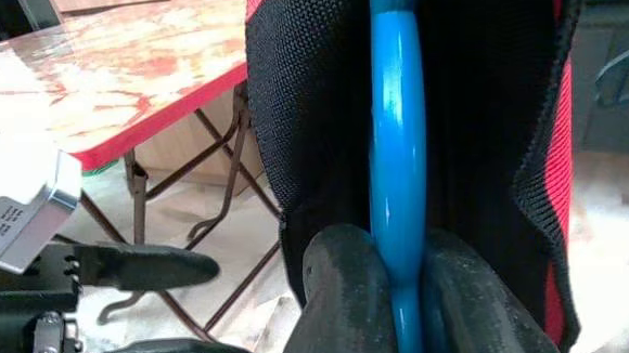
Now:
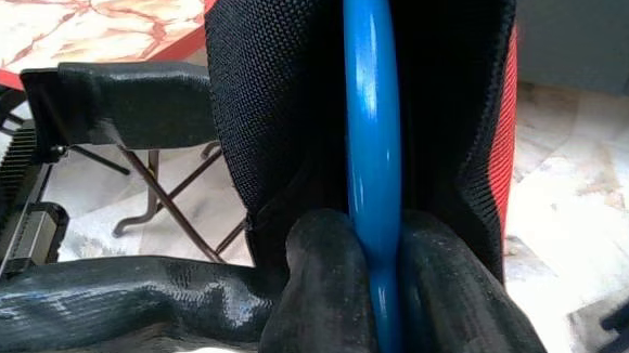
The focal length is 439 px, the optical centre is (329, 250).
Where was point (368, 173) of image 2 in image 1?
moved
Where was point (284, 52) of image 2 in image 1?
moved
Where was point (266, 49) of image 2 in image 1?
moved
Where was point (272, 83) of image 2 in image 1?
moved
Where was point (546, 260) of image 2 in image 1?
hidden
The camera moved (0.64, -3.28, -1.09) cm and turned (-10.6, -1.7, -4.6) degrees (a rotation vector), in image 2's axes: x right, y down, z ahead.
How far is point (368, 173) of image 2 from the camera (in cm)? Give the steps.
In image 1: it moved, so can't triangulate
Estimated depth ≈ 7.2 cm
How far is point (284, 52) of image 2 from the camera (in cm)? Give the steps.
In image 1: it moved, so can't triangulate
Estimated depth ≈ 8.1 cm
